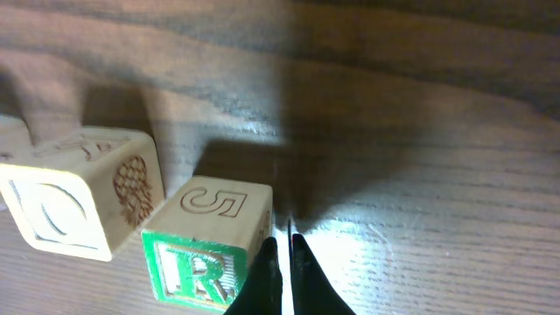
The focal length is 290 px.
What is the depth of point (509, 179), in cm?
7.9
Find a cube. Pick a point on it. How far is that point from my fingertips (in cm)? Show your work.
Where the fingertips would meet: pixel (276, 260), depth: about 9.5 cm
Cube: pixel (82, 187), depth: about 7.3 cm
Forward = object depth - fingertip depth = 7.3 - 9.5 = -2.2 cm
Right of the fingertips: about -5.0 cm
Down from the fingertips: about -2.7 cm
Straight-line distance = sqrt(forward^2 + right^2 + down^2) = sqrt((-2.2)^2 + (-5.0)^2 + (-2.7)^2) = 6.1 cm
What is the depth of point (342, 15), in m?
0.071
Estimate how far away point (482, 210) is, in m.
0.085
